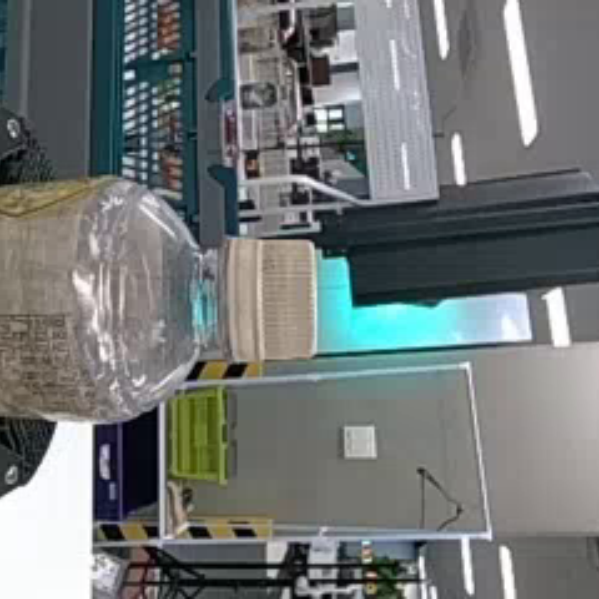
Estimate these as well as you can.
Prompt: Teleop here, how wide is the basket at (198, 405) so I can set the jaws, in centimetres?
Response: roughly 20.3cm

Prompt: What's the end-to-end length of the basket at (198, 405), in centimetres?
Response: roughly 31.5cm

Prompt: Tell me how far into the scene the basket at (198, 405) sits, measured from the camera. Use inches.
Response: roughly 77.2in

